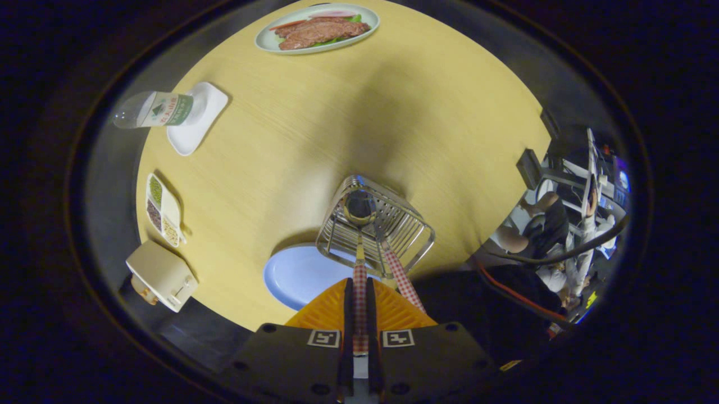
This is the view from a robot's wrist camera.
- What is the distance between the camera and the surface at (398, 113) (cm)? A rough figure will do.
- 22 centimeters
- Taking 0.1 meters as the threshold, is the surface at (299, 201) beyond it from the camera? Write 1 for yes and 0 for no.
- 1
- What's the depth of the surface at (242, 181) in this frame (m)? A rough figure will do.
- 0.23 meters
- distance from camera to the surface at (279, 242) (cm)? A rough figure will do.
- 28 centimeters
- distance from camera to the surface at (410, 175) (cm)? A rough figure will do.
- 25 centimeters
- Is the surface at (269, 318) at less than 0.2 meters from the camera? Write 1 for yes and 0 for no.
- 0
